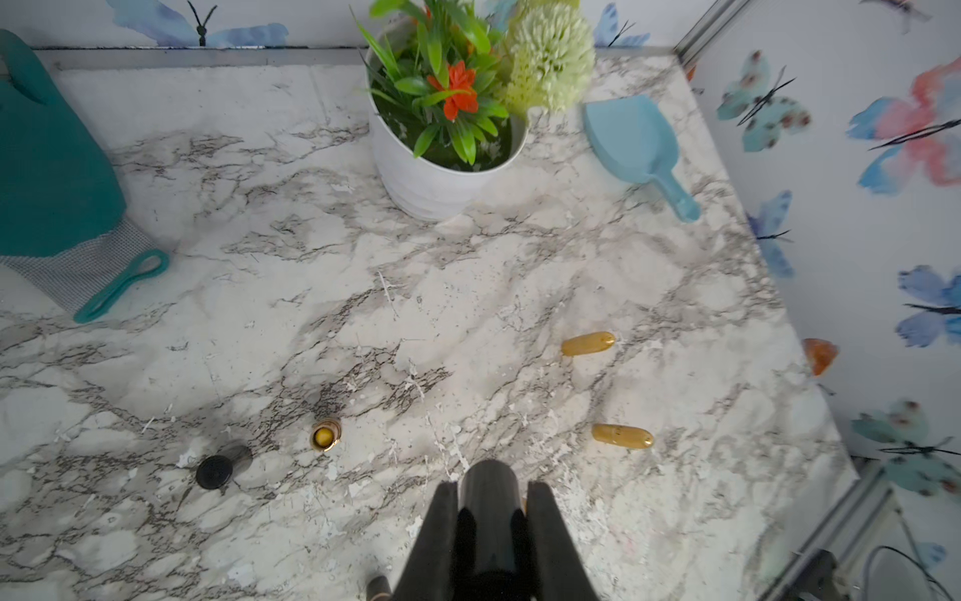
measured fingertip distance to the black lipstick cap near column 487, row 501 = 1 cm
